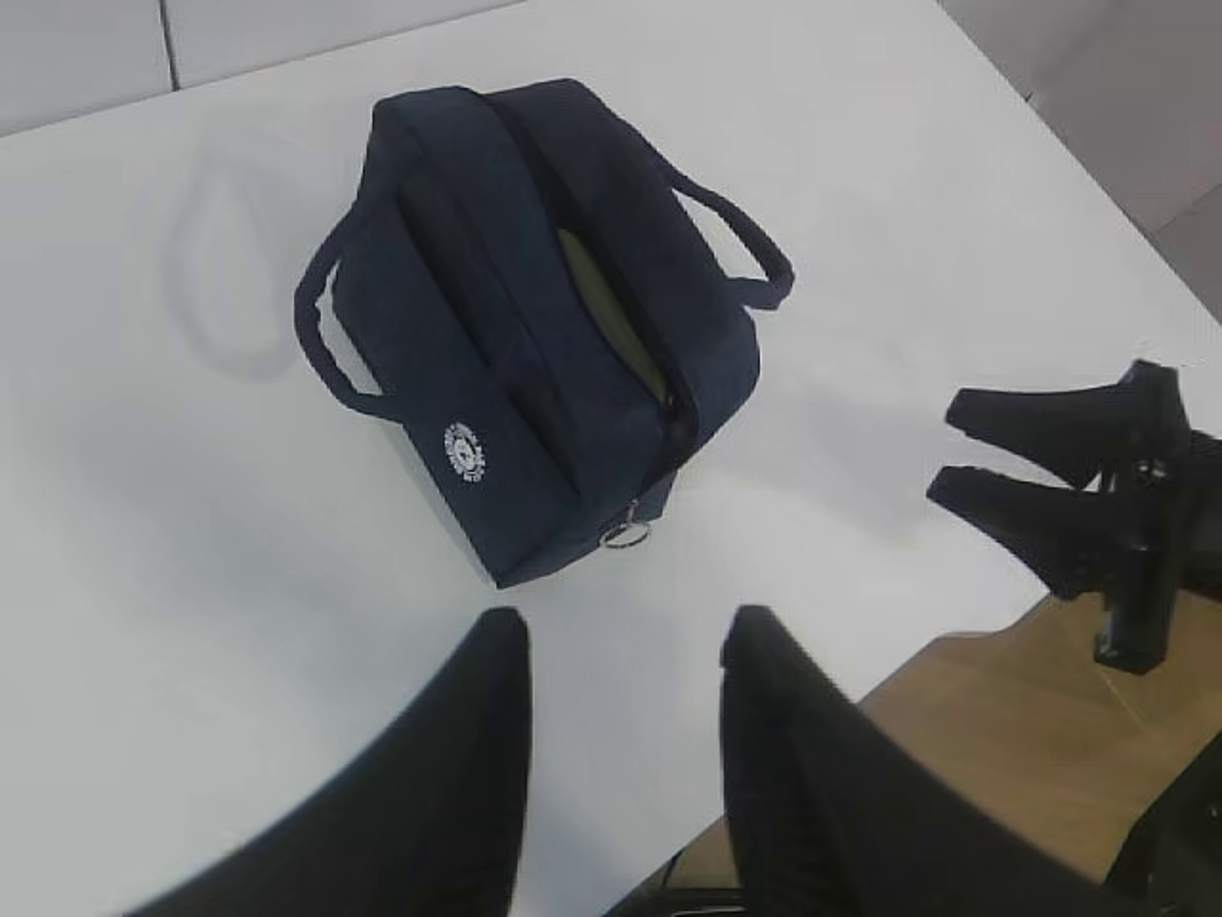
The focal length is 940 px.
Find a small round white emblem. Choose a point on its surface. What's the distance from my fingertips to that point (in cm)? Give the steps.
Where the fingertips would meet: at (633, 705), depth: about 12.0 cm
Small round white emblem: at (466, 451), depth: about 50.4 cm
Ahead = object depth - fingertip depth = 50.4 - 12.0 = 38.4 cm
Right of the fingertips: about -8.1 cm
Down from the fingertips: about -2.3 cm
Distance = sqrt(ahead^2 + right^2 + down^2) = sqrt(38.4^2 + (-8.1)^2 + (-2.3)^2) = 39.3 cm
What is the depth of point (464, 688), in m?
0.094
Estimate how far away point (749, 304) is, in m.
0.512
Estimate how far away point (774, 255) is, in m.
0.575
